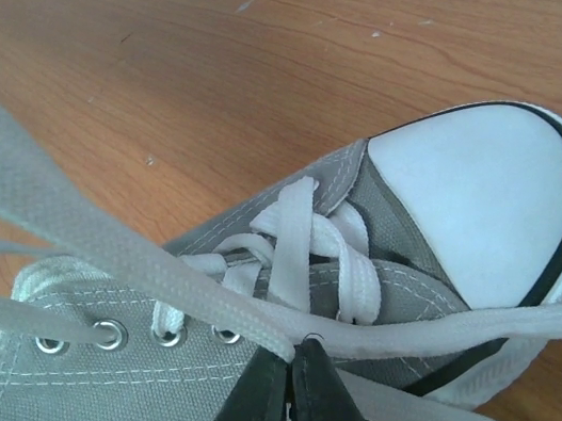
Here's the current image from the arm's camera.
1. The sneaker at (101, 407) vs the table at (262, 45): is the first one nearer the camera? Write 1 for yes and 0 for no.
1
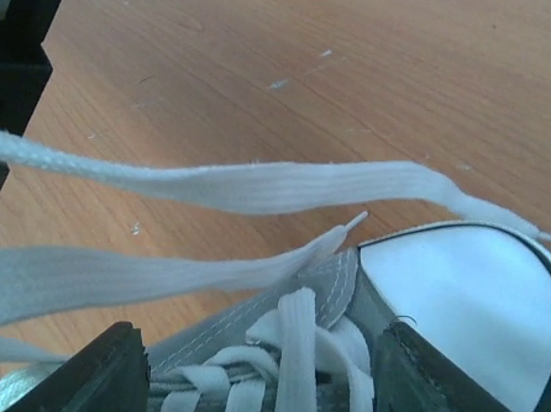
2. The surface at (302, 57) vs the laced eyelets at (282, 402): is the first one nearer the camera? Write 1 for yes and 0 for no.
0
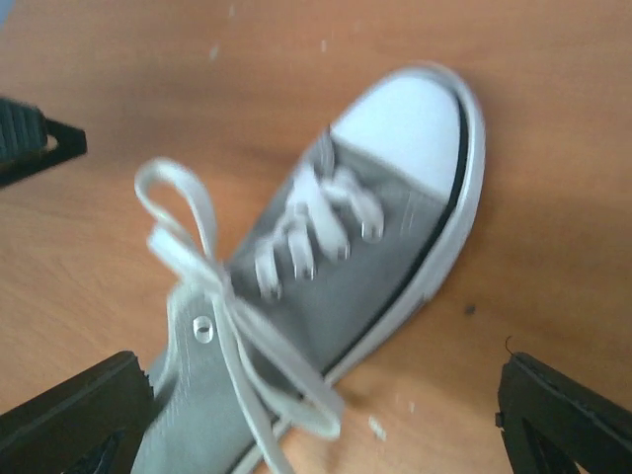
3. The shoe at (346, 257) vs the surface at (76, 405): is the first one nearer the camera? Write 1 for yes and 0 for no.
0
